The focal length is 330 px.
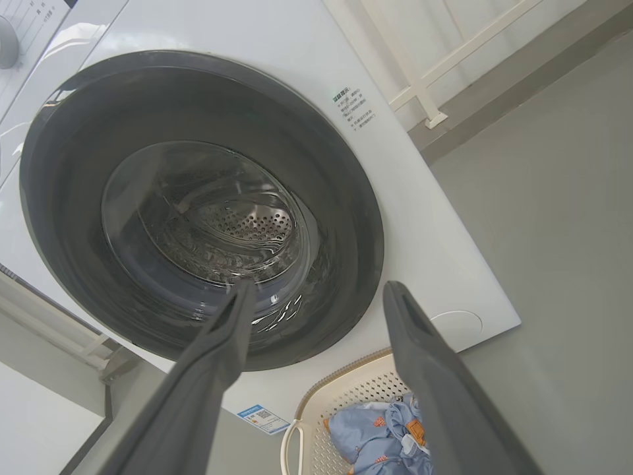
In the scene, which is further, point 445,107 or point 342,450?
point 445,107

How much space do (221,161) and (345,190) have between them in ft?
0.576

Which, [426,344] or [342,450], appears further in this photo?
[342,450]

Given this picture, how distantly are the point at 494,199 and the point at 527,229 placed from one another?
0.153 metres

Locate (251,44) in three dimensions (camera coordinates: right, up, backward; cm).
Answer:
(-6.7, 19.9, -33.0)

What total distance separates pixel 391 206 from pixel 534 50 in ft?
3.644

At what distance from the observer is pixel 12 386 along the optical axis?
3.921 feet

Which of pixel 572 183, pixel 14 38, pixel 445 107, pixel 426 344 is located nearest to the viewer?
pixel 426 344

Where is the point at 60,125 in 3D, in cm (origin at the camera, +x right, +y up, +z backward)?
(-27.8, 12.2, -33.7)

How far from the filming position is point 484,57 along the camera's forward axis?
117.3 cm

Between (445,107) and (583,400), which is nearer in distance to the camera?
(583,400)

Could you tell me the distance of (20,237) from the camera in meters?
0.442

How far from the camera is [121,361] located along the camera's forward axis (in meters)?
1.501

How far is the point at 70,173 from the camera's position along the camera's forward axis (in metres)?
0.376

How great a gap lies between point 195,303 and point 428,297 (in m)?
0.372

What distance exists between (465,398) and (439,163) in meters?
1.165

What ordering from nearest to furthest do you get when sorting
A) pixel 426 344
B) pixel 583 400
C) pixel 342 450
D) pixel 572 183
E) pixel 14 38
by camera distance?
1. pixel 426 344
2. pixel 14 38
3. pixel 583 400
4. pixel 342 450
5. pixel 572 183

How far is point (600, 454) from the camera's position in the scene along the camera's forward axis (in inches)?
15.09

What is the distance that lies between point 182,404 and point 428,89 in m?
1.360

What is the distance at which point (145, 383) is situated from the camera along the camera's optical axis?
1.287 meters

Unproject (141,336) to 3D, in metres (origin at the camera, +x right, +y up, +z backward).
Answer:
(-0.279, -0.158, -0.505)

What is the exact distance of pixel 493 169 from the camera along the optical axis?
0.907 metres

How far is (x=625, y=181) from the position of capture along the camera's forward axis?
2.034 ft
